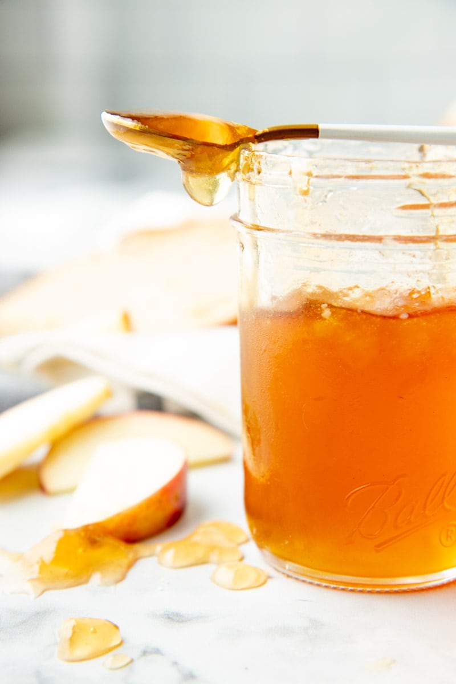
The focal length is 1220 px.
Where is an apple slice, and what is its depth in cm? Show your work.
Position in the image: (124, 427)
Edge pixels: (42, 461), (223, 432)
Size in pixels = sqrt((223 - 42)^2 + (461 - 432)^2) = 183 px
Physical size ≈ 5.9 cm
Distance = focal length * physical size / size in pixels = 1220 * 5.9 / 183 = 39.3 cm
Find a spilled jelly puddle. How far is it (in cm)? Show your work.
Position in the image: (86, 639)
Edge pixels: (58, 643), (119, 632)
Size in pixels = sqrt((119 - 58)^2 + (643 - 632)^2) = 62 px
Physical size ≈ 1.5 cm
Distance = focal length * physical size / size in pixels = 1220 * 1.5 / 62 = 29.5 cm
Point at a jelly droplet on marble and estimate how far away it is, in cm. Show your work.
Position in the image: (204, 546)
Edge pixels: (158, 557), (246, 536)
Size in pixels = sqrt((246 - 158)^2 + (557 - 536)^2) = 90 px
Physical size ≈ 2.5 cm
Distance = focal length * physical size / size in pixels = 1220 * 2.5 / 90 = 33.9 cm
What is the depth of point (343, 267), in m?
0.300
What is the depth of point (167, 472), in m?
0.352
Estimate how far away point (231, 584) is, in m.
0.315
